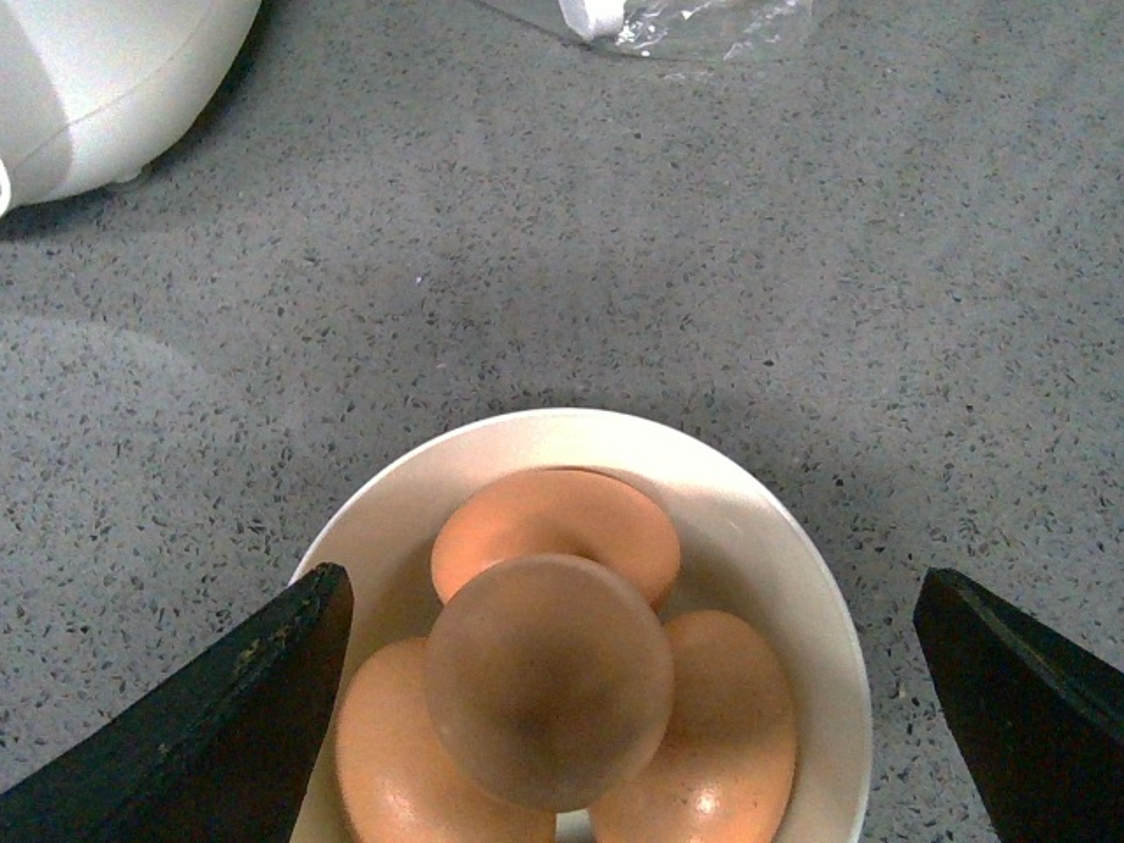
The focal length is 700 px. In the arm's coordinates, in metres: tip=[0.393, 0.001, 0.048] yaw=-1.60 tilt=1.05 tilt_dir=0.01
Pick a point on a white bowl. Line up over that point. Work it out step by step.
White bowl: pixel (756, 566)
Going straight down, the gripper lands at: (617, 601)
Gap right in the image ≈ 0.030 m
Gap up in the image ≈ 0.020 m
Image right, in the arm's axes = (cos(yaw), sin(yaw)) = (cos(-1.60), sin(-1.60)) = (-0.029, -1.000)
Image up, in the arm's axes = (-sin(yaw), cos(yaw)) = (1.000, -0.029)
Move = gap right × image right + gap up × image up = 0.030 × (-0.029, -1.000) + 0.020 × (1.000, -0.029) = (0.019, -0.031) m
New position = tip + move = (0.393, 0.001) + (0.019, -0.031) = (0.412, -0.030) m
Length of the move = √(0.019² + (-0.031)²) = 0.036 m
Lined up to begin with (within 0.02 m)? 0.036 ≥ 0.02, so no
